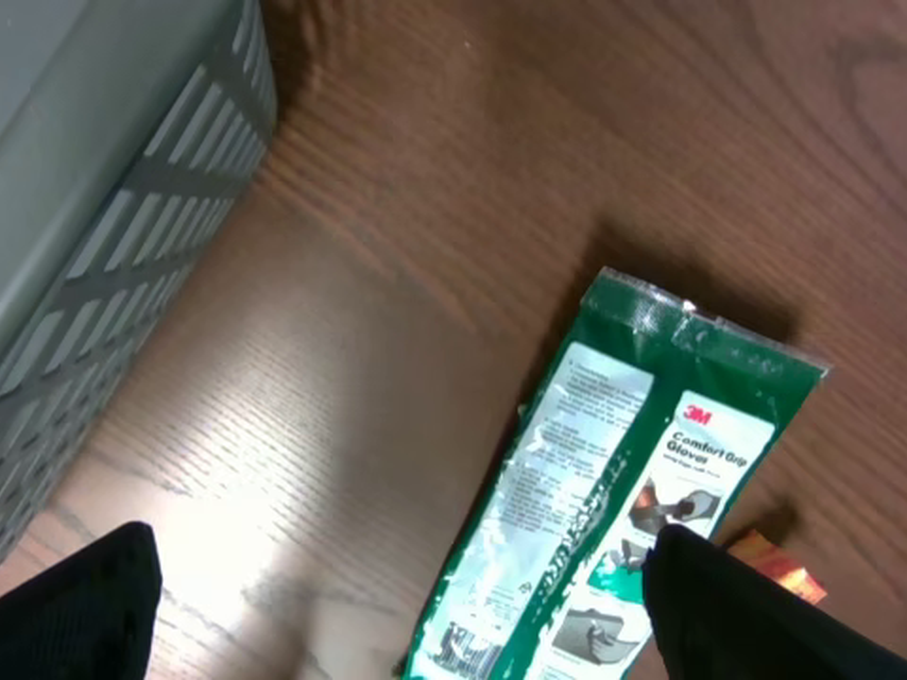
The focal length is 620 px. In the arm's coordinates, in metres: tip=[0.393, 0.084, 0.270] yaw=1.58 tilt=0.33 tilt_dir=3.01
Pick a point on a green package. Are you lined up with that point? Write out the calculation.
Green package: pixel (667, 399)
Going straight down, the gripper lands at: (374, 335)
Offset right in the picture ≈ 0.164 m
Offset up in the picture ≈ -0.030 m
Picture right, in the arm's axes = (cos(yaw), sin(yaw)) = (cos(1.58), sin(1.58)) = (-0.009, 1.000)
Picture up, in the arm's axes = (-sin(yaw), cos(yaw)) = (-1.000, -0.009)
Move = offset right × picture right + offset up × picture up = 0.164 × (-0.009, 1.000) + (-0.030) × (-1.000, -0.009) = (0.029, 0.164) m
Goal = tip + move = (0.393, 0.084) + (0.029, 0.164) = (0.422, 0.248) m
Length of the move = √(0.029² + 0.164²) = 0.167 m
Lined up (within 0.02 m)? 0.167 ≥ 0.02, so no
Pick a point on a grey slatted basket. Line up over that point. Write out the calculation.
Grey slatted basket: pixel (93, 267)
Going straight down, the gripper lands at: (374, 335)
Offset right in the picture ≈ -0.084 m
Offset up in the picture ≈ 0.043 m
Picture right, in the arm's axes = (cos(yaw), sin(yaw)) = (cos(1.58), sin(1.58)) = (-0.009, 1.000)
Picture up, in the arm's axes = (-sin(yaw), cos(yaw)) = (-1.000, -0.009)
Move = offset right × picture right + offset up × picture up = -0.084 × (-0.009, 1.000) + 0.043 × (-1.000, -0.009) = (-0.042, -0.084) m
Goal = tip + move = (0.393, 0.084) + (-0.042, -0.084) = (0.351, 0.000) m
Length of the move = √((-0.042)² + (-0.084)²) = 0.094 m
Lined up to begin with (within 0.02 m)? 0.094 ≥ 0.02, so no
